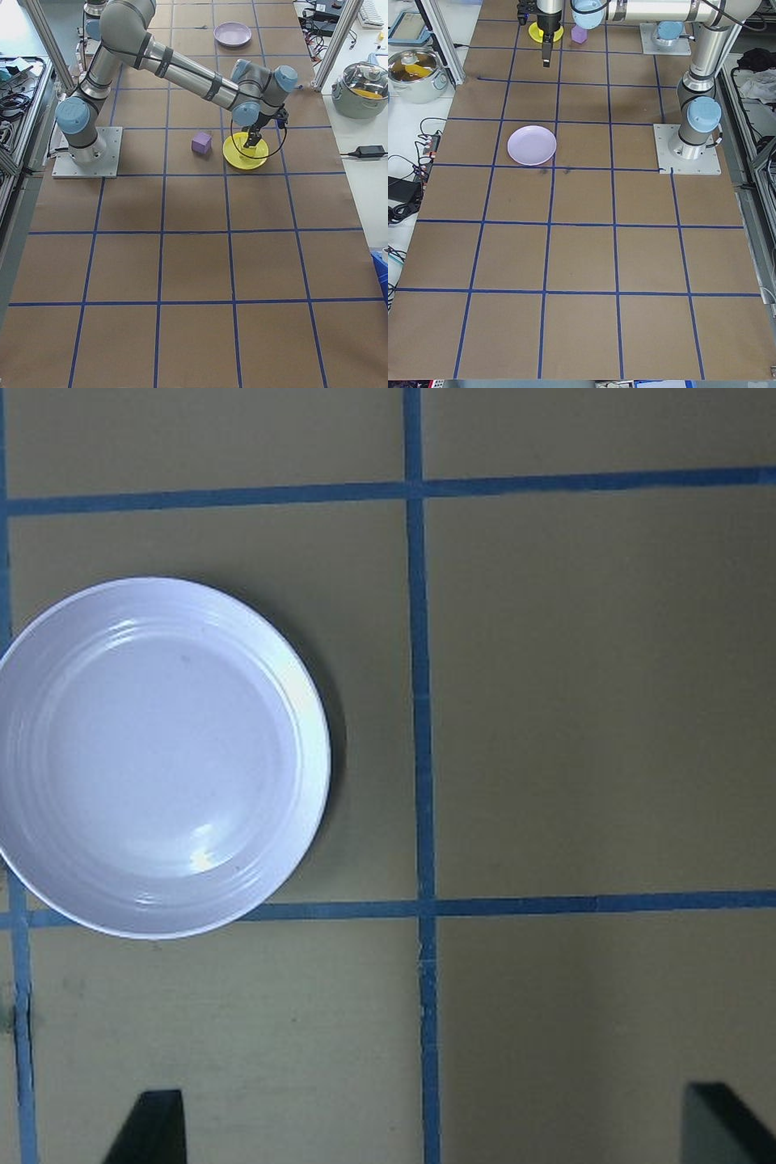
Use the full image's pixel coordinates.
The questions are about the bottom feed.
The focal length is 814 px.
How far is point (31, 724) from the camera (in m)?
0.47
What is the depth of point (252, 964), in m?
0.48
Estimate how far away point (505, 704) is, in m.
0.47
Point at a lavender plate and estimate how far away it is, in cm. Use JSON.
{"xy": [151, 758], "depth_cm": 47.5}
